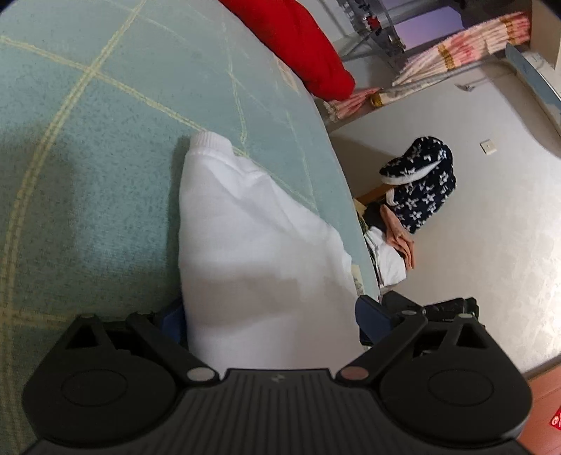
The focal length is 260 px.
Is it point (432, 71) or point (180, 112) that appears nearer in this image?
point (180, 112)

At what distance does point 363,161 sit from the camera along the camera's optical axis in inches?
60.53

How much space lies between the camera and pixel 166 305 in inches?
4.53

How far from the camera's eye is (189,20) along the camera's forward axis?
219 millimetres

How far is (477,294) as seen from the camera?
1028 millimetres

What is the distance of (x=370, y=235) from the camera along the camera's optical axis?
0.968m

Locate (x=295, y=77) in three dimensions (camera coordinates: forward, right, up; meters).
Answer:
(0.580, 0.043, 0.409)

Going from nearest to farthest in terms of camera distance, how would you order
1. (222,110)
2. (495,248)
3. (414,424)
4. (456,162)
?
(414,424)
(222,110)
(495,248)
(456,162)

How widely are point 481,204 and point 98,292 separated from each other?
5.024 feet

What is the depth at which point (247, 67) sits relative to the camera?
309mm

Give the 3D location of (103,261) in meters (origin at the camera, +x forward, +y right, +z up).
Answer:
(0.089, -0.072, -0.011)

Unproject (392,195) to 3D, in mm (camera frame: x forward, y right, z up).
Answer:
(1075, 511, 182)

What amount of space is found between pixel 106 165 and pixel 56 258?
0.162ft

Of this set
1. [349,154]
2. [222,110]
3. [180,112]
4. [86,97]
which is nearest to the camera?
[86,97]

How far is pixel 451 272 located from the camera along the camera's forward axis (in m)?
1.130

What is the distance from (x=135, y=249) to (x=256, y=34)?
1.951 feet

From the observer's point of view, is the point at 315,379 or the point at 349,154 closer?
the point at 315,379

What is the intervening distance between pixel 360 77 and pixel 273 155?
78.35 inches

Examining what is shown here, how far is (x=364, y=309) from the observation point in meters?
0.124

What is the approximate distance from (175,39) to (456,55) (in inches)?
71.74

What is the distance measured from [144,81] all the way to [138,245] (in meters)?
0.114

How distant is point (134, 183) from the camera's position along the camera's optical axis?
111mm

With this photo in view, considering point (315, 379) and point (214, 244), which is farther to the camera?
point (214, 244)
